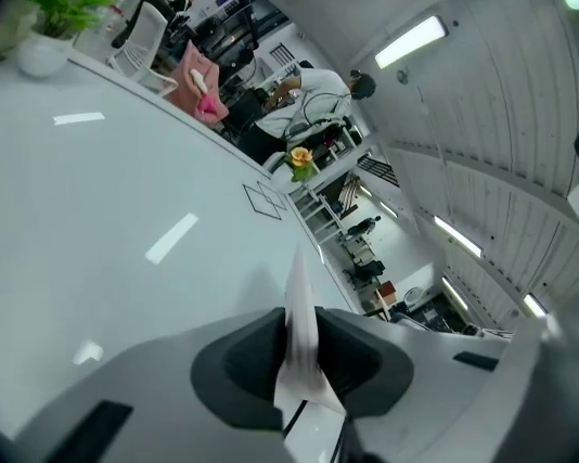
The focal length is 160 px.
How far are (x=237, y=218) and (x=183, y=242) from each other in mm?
102

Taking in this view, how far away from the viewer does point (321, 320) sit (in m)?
0.085

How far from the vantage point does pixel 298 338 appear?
83 mm

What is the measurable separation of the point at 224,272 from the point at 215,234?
4.6cm

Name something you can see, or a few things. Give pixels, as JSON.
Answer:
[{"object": "calculator", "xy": [299, 285]}]

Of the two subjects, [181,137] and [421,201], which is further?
[421,201]

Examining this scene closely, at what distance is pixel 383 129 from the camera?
9.549 ft

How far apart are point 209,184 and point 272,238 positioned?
0.438 feet

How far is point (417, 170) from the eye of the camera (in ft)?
9.481

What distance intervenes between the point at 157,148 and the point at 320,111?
1035mm

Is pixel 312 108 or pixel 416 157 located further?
pixel 416 157

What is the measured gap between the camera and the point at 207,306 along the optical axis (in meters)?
0.120

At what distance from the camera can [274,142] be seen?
0.937 meters

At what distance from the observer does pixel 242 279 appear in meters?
0.171

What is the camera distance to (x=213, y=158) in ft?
0.864

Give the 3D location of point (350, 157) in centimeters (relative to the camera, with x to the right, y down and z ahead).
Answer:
(131.3, -159.4, 320.3)

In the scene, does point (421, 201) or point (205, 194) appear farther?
point (421, 201)

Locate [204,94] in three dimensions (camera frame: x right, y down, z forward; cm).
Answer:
(-90.7, -142.6, 130.5)
